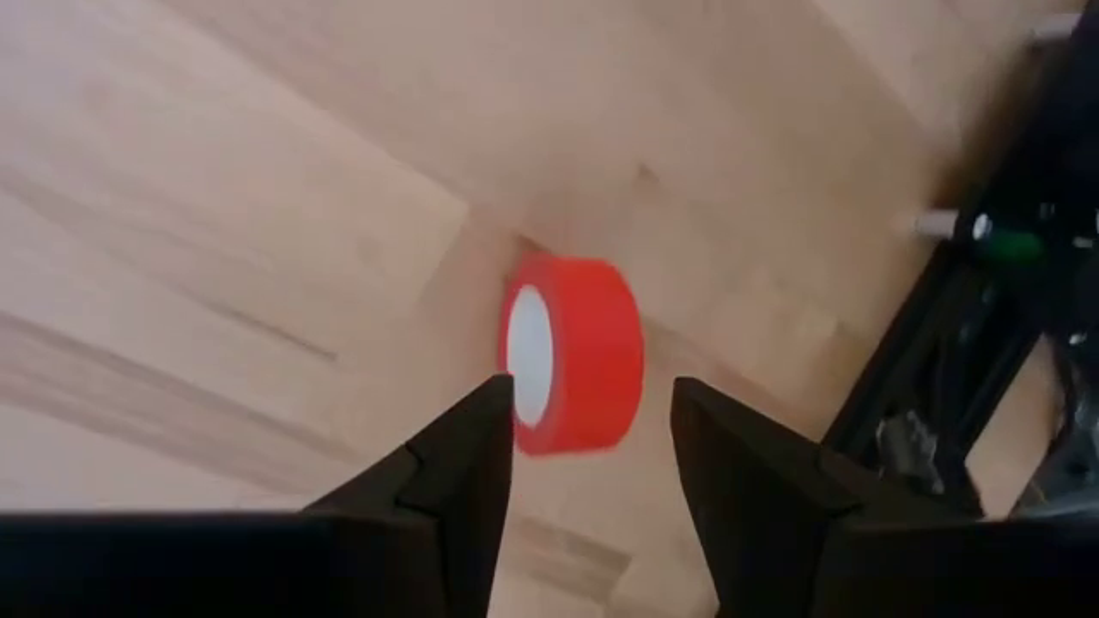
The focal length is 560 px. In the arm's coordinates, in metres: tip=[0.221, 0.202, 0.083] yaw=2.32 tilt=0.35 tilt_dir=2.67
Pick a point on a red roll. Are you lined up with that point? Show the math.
Red roll: at (570, 320)
Spot straight below the gripper: (486, 298)
Gap right in the image ≈ 0.010 m
Gap up in the image ≈ 0.005 m (measured parallel to the ground, though from here the point appears below the landing spot)
Image right, in the arm's axes = (cos(yaw), sin(yaw)) = (cos(2.32), sin(2.32)) = (-0.681, 0.732)
Image up, in the arm's axes = (-sin(yaw), cos(yaw)) = (-0.732, -0.681)
Move = gap right * image right + gap up * image up = 0.010 * (-0.681, 0.732) + 0.005 * (-0.732, -0.681) = (-0.010, 0.004) m
Target = tip + move = (0.221, 0.202) + (-0.010, 0.004) = (0.211, 0.206) m
Length of the move = sqrt((-0.010)^2 + 0.004^2) = 0.011 m
Lined up (within 0.02 m)? 0.011 < 0.02, so yes
